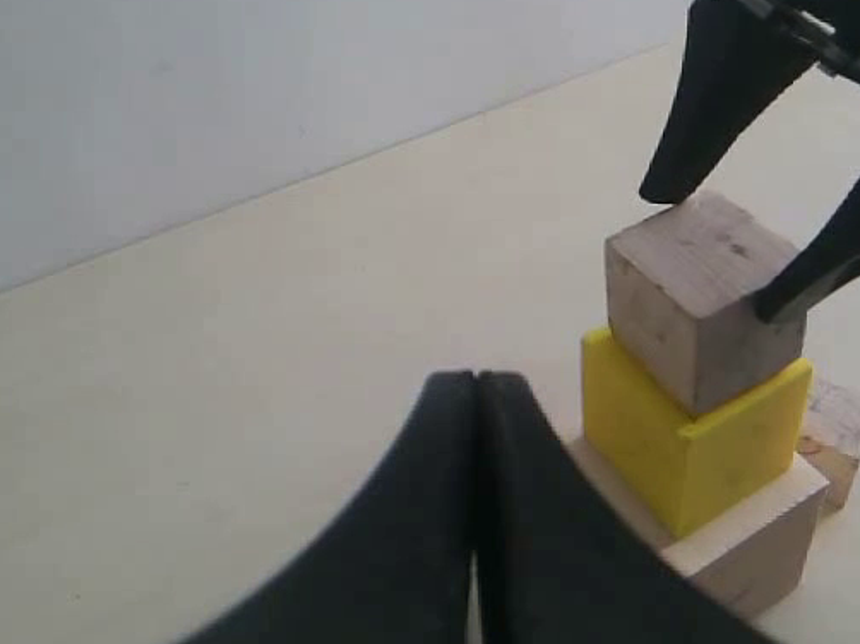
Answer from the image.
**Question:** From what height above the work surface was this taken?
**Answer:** The camera is at 15.3 in.

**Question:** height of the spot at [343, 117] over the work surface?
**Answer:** Its height is 1.6 in.

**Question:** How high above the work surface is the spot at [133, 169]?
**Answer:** Its height is 2.3 in.

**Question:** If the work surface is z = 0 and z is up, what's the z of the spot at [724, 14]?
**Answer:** Its height is 10.7 in.

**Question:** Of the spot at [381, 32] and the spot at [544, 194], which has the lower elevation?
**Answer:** The spot at [544, 194] is lower.

